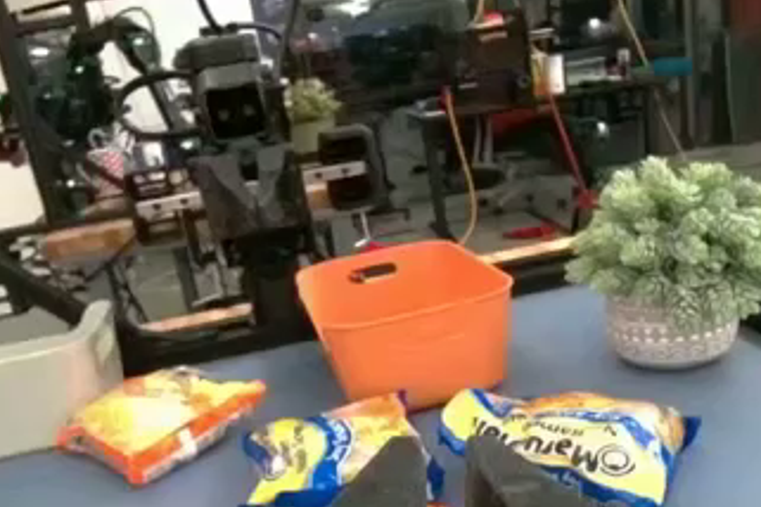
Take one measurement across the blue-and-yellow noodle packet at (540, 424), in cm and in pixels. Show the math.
True size ≈ 13.0 cm
Opposite edges: (460, 393), (672, 475)
Size in the image = √((672 - 460)² + (475 - 393)²) = 227 px
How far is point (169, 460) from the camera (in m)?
0.528
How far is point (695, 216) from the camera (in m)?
0.501
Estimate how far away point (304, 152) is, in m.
0.590
